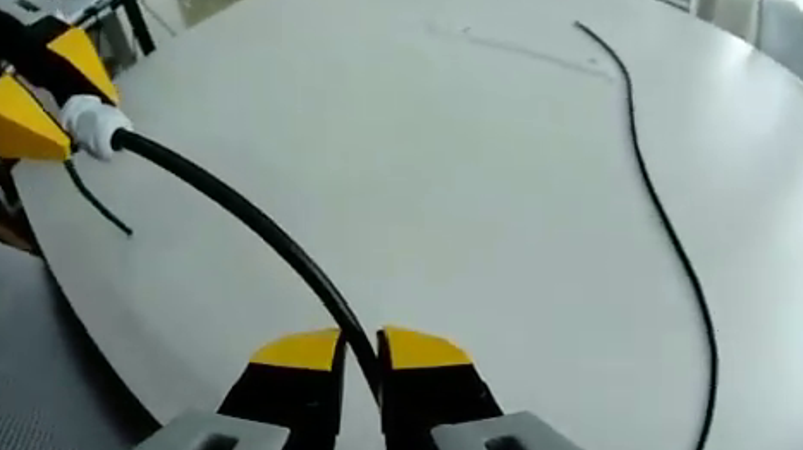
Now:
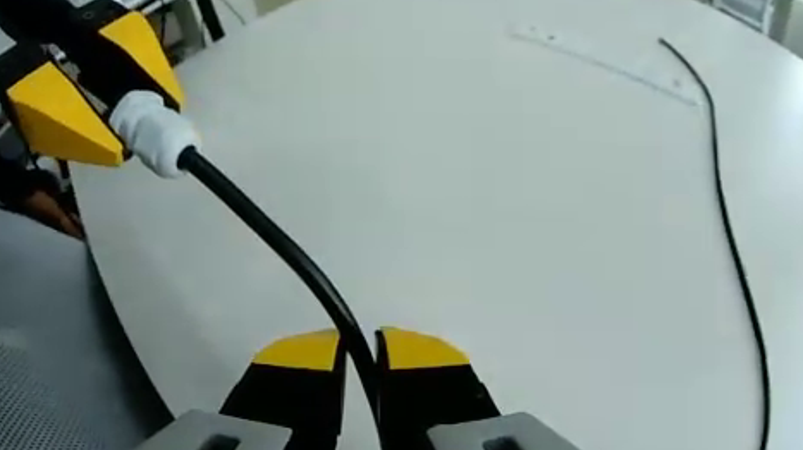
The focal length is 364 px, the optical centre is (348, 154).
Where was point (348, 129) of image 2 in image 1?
[282, 126]
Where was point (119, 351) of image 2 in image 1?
[88, 358]
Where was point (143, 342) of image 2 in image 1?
[111, 345]
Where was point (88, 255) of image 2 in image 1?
[46, 270]
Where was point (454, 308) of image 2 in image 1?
[398, 276]
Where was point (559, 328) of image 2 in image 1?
[499, 284]
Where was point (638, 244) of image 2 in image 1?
[566, 205]
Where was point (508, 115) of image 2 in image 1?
[431, 102]
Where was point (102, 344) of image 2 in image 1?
[71, 354]
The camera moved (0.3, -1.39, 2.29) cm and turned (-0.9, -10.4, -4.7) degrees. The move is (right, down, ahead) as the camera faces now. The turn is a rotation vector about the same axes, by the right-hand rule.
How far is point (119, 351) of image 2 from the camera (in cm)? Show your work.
Match in image 1: (88, 358)
Lens distortion: too large to triangulate
Depth ≈ 22.7 cm
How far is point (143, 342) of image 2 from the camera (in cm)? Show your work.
Match in image 1: (111, 345)
Lens distortion: too large to triangulate
Depth ≈ 22.4 cm
